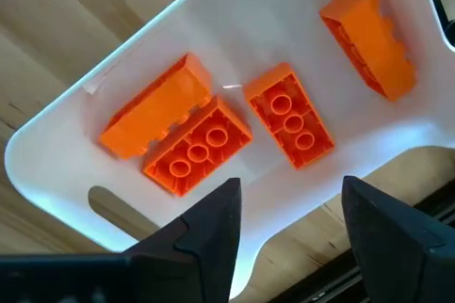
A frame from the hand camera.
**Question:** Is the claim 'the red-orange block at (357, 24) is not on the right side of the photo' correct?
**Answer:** No.

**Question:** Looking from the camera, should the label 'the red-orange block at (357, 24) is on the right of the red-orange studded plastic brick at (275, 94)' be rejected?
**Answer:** No.

